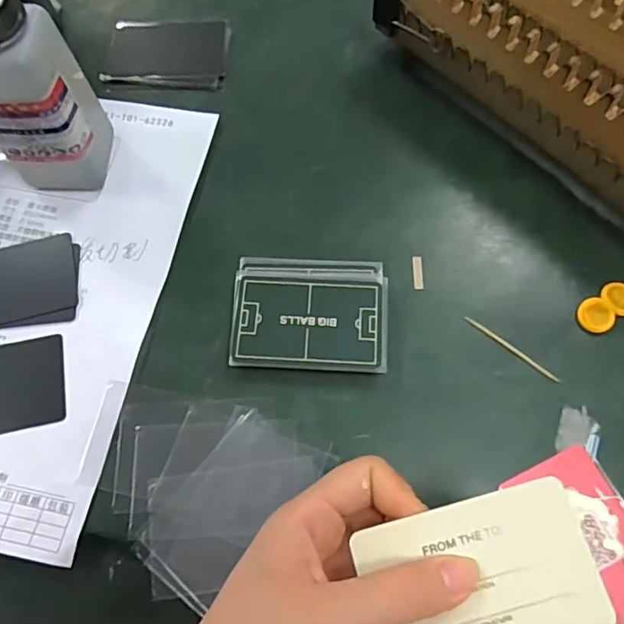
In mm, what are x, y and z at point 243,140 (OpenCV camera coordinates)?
(-47, -117, 373)

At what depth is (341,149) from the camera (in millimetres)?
375

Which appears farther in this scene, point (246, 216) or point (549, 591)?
point (246, 216)

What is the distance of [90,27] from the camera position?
42.4 cm

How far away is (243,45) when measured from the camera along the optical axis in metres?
0.412

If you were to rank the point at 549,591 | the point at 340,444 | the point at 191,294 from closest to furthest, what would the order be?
the point at 549,591 → the point at 340,444 → the point at 191,294

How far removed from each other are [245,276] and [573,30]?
256mm

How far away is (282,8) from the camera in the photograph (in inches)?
16.74

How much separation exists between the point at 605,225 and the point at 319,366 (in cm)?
20.2

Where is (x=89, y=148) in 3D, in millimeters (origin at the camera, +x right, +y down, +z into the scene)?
(-140, -103, 342)

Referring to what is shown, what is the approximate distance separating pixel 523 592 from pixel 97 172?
13.17 inches

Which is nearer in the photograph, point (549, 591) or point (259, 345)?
point (549, 591)

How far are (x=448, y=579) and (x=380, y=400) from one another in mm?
119

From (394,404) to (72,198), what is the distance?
253 mm

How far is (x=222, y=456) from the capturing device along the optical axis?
0.298 meters

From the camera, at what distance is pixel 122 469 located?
0.295 meters

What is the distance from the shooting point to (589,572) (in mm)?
199

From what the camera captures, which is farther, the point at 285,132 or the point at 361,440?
the point at 285,132

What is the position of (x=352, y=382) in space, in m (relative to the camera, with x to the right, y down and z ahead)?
(0.023, 0.040, 0.306)

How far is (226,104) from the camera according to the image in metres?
0.390

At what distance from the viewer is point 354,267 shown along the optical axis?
33.7 centimetres

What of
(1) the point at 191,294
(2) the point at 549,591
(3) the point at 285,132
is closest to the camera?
(2) the point at 549,591

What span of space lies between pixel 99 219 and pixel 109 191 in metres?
0.022
